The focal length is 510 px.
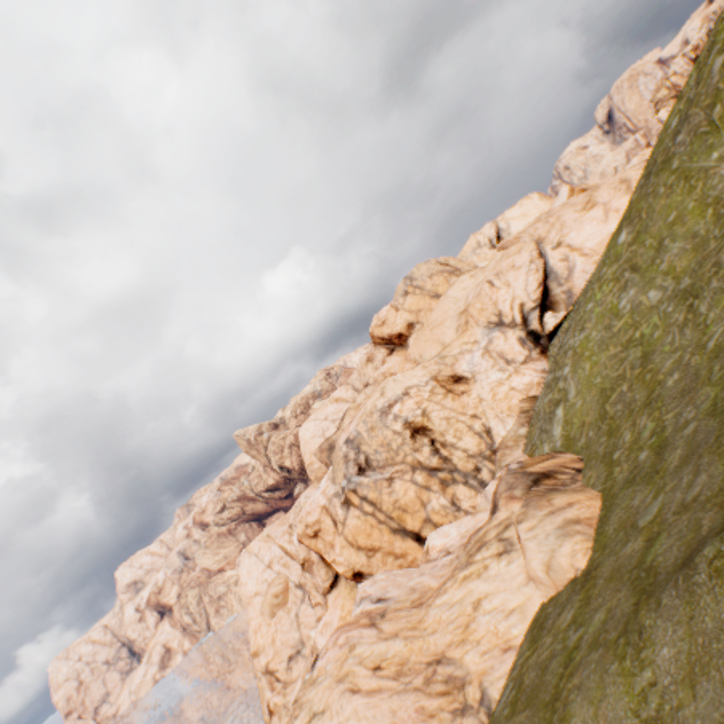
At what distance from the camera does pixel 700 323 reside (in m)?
23.9

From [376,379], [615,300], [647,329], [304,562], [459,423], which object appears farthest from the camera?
[376,379]

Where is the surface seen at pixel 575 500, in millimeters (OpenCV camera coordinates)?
(9465, 6243, 23233)

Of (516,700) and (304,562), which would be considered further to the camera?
(304,562)

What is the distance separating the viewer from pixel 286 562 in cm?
6603

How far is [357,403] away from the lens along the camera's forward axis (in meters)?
63.5

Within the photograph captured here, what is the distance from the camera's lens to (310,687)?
23.2 meters

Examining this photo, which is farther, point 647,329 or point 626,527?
point 647,329

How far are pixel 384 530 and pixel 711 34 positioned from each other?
41616mm

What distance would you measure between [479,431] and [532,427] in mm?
8468

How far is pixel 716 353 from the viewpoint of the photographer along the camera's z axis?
20.7 metres

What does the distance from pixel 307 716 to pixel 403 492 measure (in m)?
23.4

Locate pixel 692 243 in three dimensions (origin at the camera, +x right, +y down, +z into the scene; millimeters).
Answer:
(17013, -5992, 28404)

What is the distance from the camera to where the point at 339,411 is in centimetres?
7584

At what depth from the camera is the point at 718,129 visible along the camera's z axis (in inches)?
1168

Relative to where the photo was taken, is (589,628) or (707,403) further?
(707,403)

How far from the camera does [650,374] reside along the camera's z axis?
26004mm

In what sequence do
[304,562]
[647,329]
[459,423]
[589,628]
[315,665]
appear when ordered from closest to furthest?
[589,628] → [315,665] → [647,329] → [459,423] → [304,562]

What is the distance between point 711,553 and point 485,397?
35963 mm

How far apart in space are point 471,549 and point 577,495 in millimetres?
6182

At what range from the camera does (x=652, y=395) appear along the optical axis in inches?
962

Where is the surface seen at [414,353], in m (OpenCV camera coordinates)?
(5.98, -0.69, 59.98)

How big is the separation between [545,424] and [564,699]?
72.8 feet
